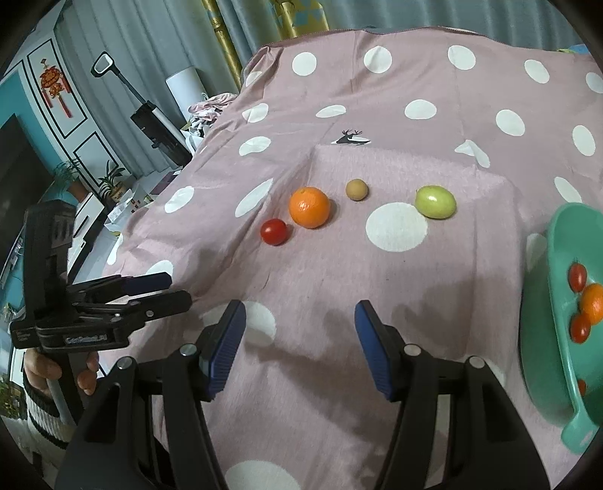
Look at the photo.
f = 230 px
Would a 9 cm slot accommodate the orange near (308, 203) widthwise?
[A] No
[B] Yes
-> B
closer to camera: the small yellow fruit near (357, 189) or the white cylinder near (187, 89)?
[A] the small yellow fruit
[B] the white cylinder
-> A
